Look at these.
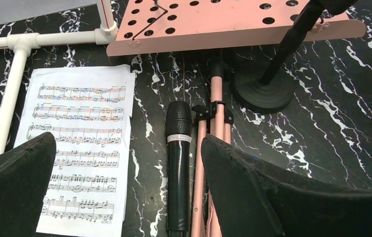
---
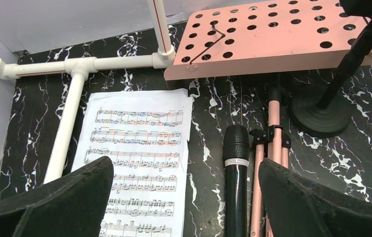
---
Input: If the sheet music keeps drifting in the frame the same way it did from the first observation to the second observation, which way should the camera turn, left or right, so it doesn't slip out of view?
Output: right
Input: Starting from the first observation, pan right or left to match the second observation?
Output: left
